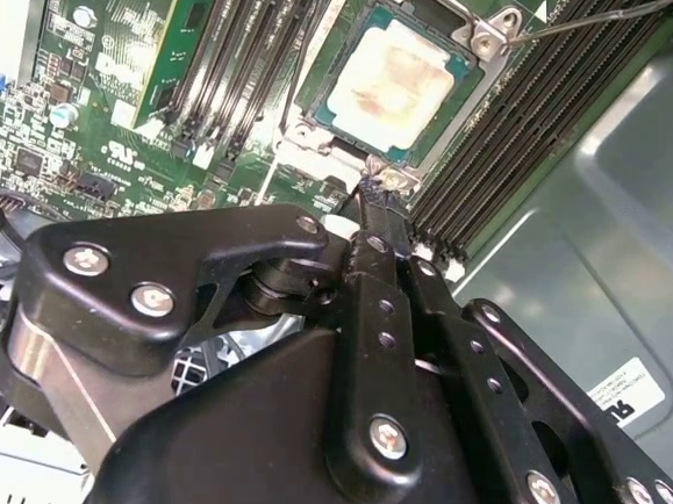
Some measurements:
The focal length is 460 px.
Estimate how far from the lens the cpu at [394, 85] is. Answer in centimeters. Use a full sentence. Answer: The z-distance from the camera to the cpu at [394, 85] is 18.9cm.
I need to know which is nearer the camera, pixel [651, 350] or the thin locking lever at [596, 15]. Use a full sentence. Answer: Looking at pixel [651, 350] and the thin locking lever at [596, 15], the camera sits closer to pixel [651, 350].
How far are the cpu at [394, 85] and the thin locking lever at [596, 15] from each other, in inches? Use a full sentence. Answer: The direct distance between the cpu at [394, 85] and the thin locking lever at [596, 15] works out to 3.3in.
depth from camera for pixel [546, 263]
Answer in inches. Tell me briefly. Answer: The estimated depth of pixel [546, 263] from the camera is 8.0in.
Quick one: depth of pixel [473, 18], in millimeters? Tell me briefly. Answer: The distance between the lens and pixel [473, 18] is 176mm.
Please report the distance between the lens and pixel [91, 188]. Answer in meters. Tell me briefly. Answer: In this image, the depth of pixel [91, 188] is roughly 0.224m.
